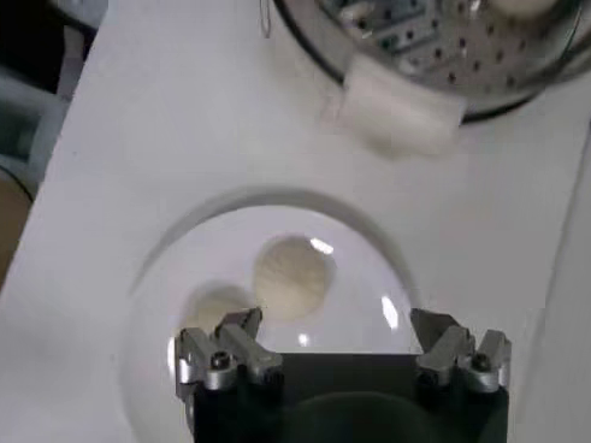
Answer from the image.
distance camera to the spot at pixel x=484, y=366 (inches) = 5.7
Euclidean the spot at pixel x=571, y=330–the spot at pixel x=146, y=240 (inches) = 19.3
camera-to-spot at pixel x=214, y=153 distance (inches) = 16.3
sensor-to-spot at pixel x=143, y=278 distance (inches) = 15.8
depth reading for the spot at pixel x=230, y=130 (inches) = 16.4
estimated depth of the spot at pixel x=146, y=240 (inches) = 15.9
